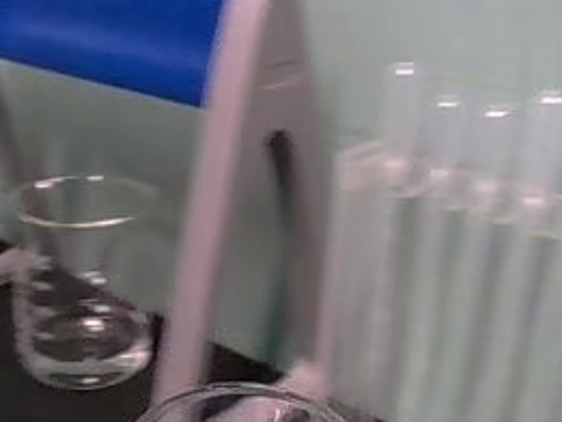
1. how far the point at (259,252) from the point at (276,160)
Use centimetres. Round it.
approx 12 centimetres
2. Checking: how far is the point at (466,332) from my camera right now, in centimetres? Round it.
Roughly 47 centimetres.
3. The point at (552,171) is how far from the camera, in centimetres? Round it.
It's about 37 centimetres away.
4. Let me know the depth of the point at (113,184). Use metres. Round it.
I'd estimate 0.56 metres.
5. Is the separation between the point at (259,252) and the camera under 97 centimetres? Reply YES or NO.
YES.
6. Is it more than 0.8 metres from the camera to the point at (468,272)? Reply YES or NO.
NO.
